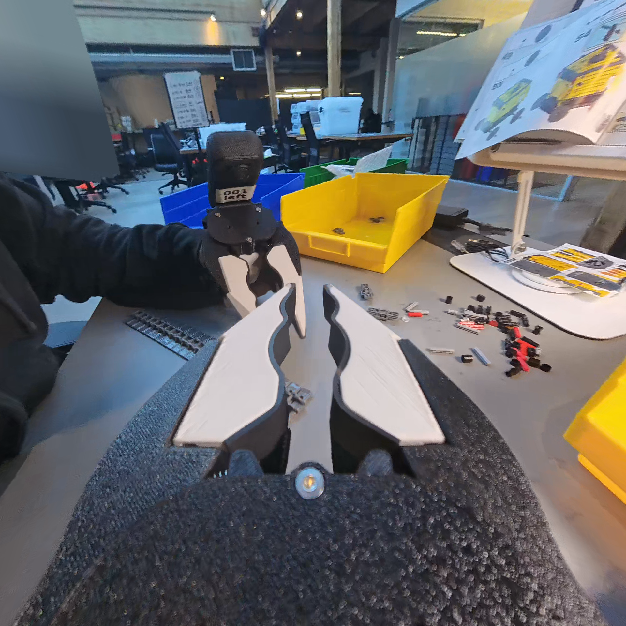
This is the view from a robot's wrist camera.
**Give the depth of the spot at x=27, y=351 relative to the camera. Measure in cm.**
Estimated at 25.3 centimeters.

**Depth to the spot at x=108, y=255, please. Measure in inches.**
The spot at x=108, y=255 sits about 14.2 inches away.

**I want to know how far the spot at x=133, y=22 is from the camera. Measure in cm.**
That's 448.8 centimeters.

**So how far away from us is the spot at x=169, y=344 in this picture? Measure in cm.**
30.5 centimeters.

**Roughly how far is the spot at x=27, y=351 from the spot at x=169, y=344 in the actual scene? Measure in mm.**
It's about 120 millimeters.

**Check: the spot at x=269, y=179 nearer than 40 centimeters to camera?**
no

